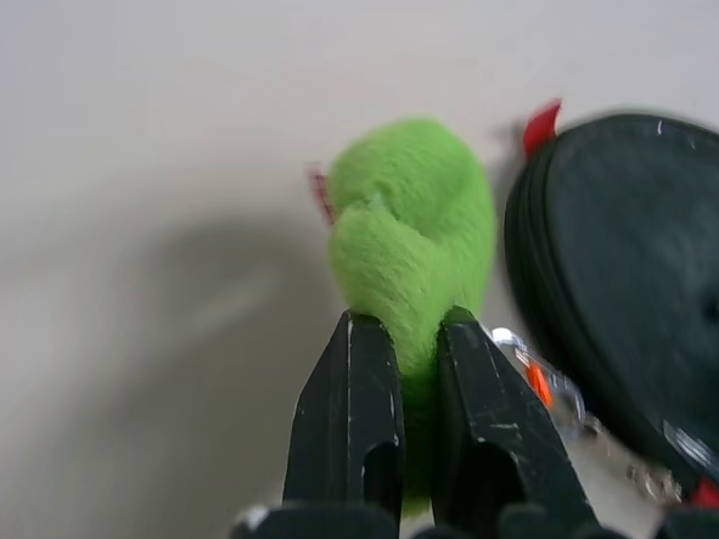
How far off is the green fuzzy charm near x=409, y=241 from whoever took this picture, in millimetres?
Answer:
Roughly 85 millimetres from the viewpoint.
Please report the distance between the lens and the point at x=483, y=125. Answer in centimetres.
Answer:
The depth is 20.3 centimetres.
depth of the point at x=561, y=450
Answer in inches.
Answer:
Its depth is about 2.4 inches.
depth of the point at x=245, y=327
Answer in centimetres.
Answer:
Estimated at 12.8 centimetres.
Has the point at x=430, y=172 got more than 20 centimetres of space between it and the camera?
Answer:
No.
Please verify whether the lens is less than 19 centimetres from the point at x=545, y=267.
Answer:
Yes.
